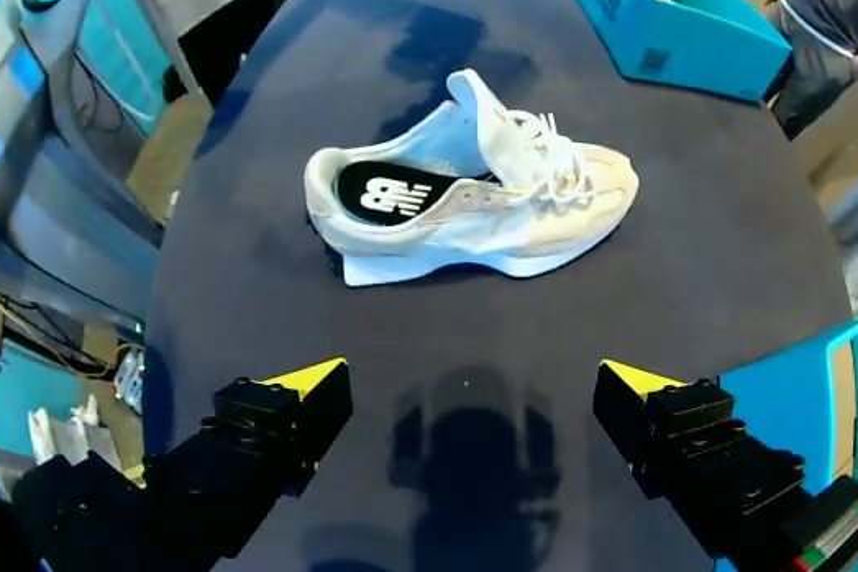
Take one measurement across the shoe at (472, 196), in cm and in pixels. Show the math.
Real size ≈ 15.4 cm
Endpoints: (427, 117), (519, 277)
Size in pixels = √((519 − 427)² + (277 − 117)²) = 185 px
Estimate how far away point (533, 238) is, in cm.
26.8
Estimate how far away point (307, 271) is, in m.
0.31
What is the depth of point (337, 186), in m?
0.23
